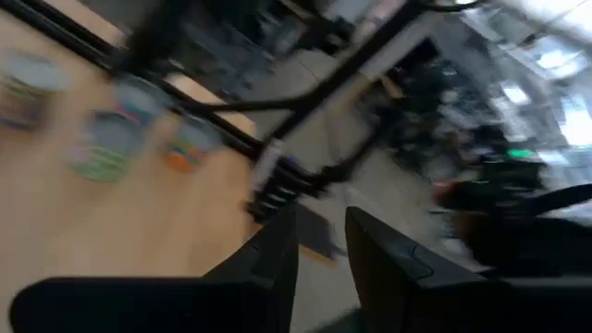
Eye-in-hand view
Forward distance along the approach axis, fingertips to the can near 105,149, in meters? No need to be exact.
0.21 m more.
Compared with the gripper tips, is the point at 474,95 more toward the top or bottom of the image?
The point at 474,95 is closer to the top edge than the gripper tips.
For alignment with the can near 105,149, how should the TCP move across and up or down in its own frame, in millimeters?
You'd move 217 mm left and 33 mm down.
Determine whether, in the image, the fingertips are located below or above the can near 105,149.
In the image, the fingertips are below the can near 105,149.
